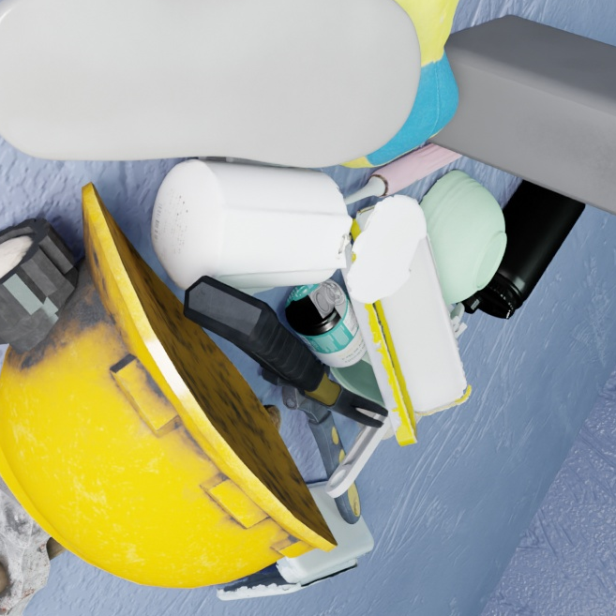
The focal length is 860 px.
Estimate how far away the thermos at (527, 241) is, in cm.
107.9
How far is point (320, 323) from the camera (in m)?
0.736
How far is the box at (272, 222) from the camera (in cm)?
53.3
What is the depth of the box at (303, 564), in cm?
92.9
